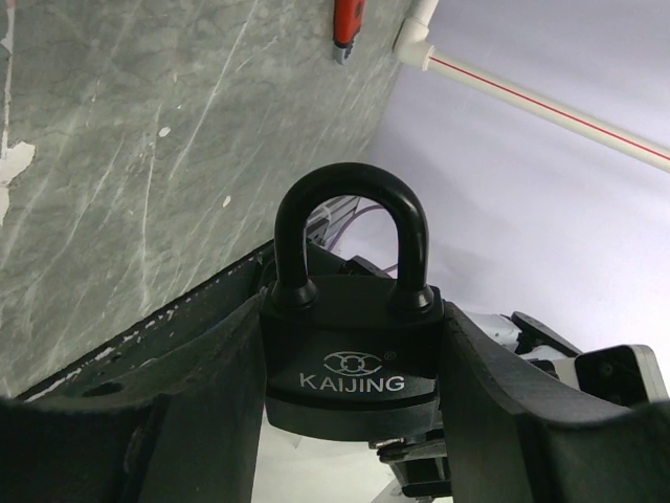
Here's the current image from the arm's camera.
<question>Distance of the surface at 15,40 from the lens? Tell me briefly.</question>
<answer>The range from the camera to the surface at 15,40 is 15.7 centimeters.</answer>
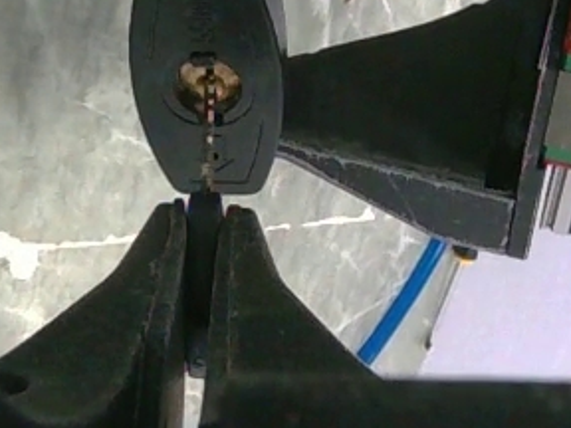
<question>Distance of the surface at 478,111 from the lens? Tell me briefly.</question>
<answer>The range from the camera to the surface at 478,111 is 20.5 centimeters.</answer>
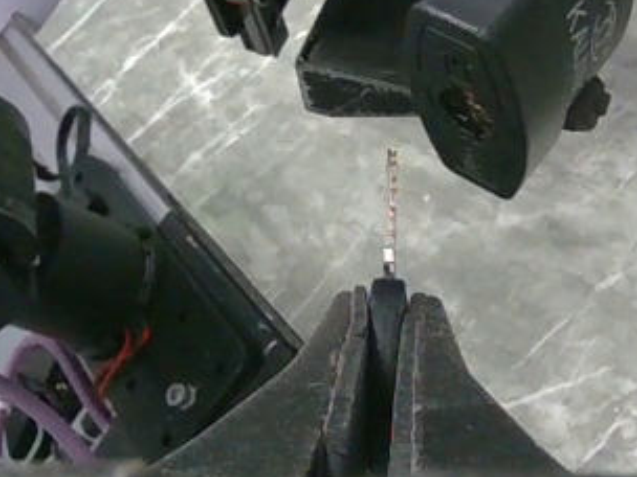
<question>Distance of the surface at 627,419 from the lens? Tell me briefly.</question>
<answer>The range from the camera to the surface at 627,419 is 29.2 centimeters.</answer>
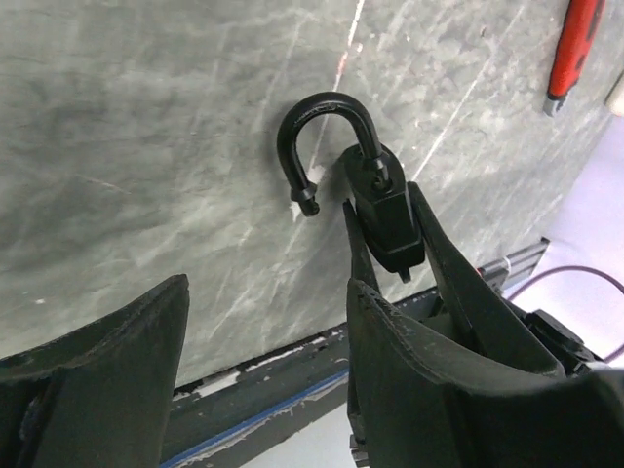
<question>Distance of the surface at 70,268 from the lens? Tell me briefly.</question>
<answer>The range from the camera to the surface at 70,268 is 15.1 centimeters.</answer>
